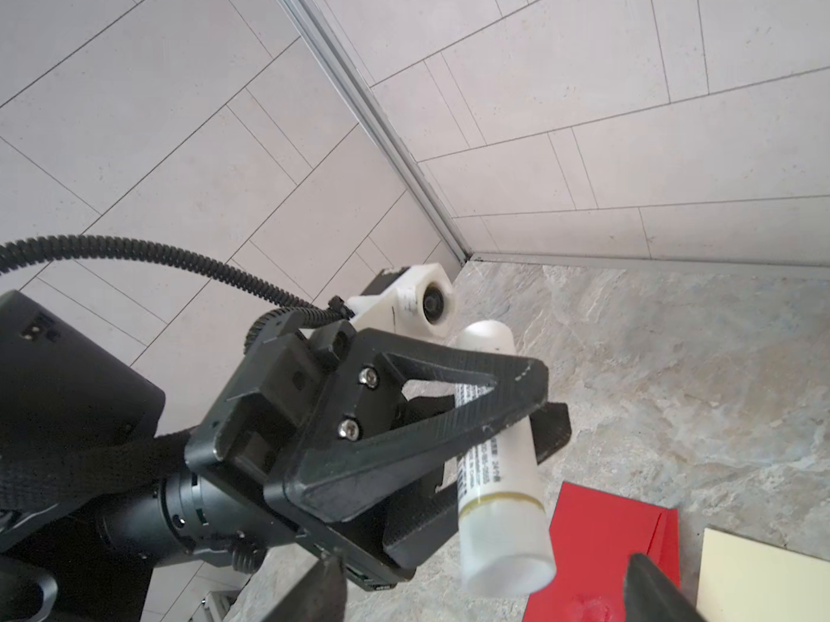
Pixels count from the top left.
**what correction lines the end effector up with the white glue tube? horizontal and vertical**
right 0.9 centimeters, up 0.2 centimeters

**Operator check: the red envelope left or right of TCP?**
right

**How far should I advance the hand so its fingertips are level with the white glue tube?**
0.9 centimeters

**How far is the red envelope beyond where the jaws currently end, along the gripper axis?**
22.4 centimeters

